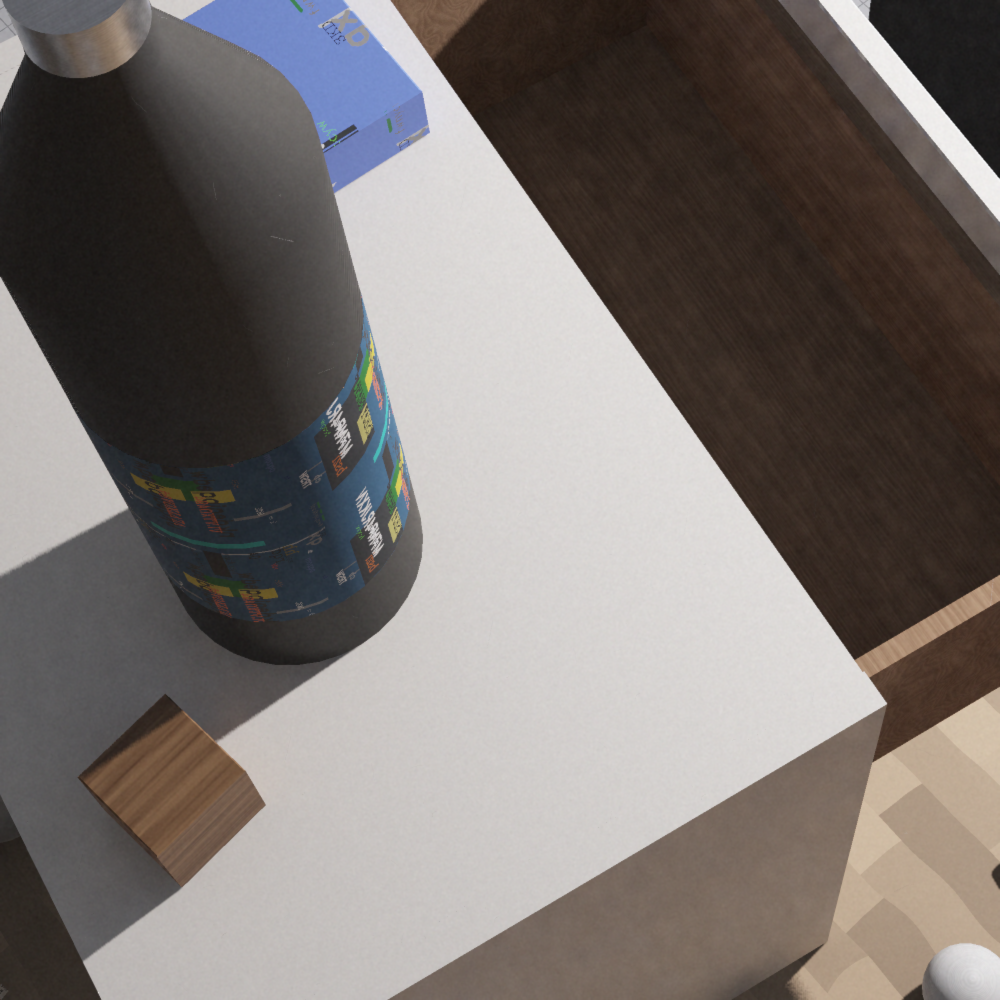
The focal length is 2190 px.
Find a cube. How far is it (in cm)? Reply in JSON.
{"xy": [173, 789], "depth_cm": 68.6}
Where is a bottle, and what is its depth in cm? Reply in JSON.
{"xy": [207, 322], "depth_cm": 53.3}
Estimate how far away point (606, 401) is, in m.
0.773
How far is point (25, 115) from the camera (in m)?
0.506
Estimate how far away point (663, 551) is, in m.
0.748
